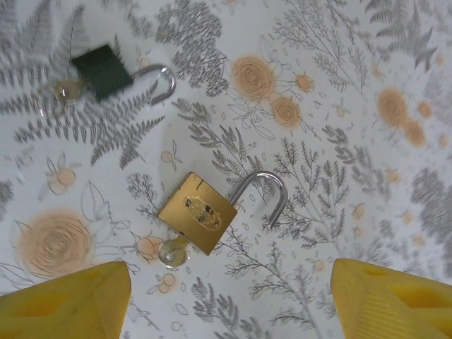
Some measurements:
Tell me whether the jaws would still fall short of the brass padlock seen at (198,212) once pushed 6.3 centimeters along their axis. Write 1 for yes and 0 for no. (Use "not visible" if it's out of view.) 1
Is the dark padlock seen at (102,69) at a distance of less than 8 centimeters from the tips of the gripper fingers? Write 1 for yes and 0 for no. (Use "not visible" if it's out of view.) 0
